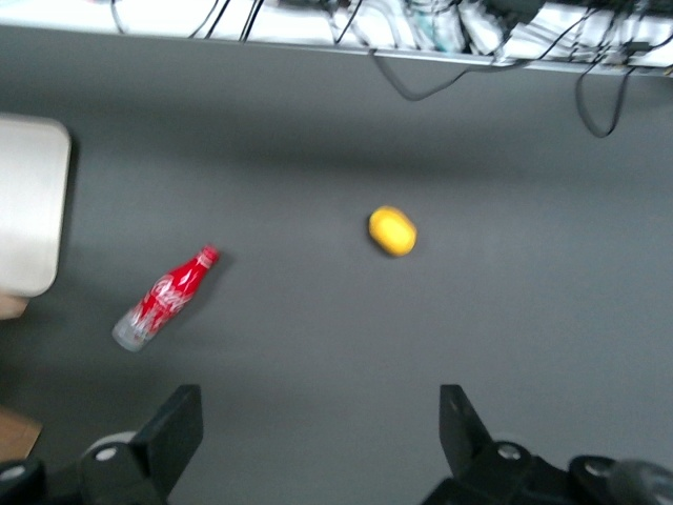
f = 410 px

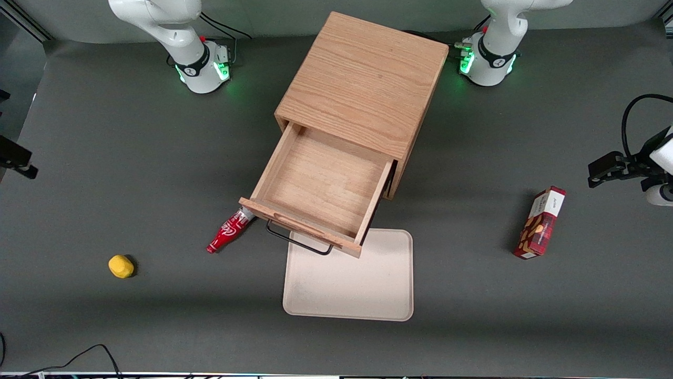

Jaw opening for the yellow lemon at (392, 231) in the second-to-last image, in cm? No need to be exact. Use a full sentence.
Side to side, the width of the yellow lemon at (392, 231) in the second-to-last image is about 6 centimeters.
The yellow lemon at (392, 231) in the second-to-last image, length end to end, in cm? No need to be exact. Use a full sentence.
The longest side of the yellow lemon at (392, 231) in the second-to-last image is approximately 9 centimeters.
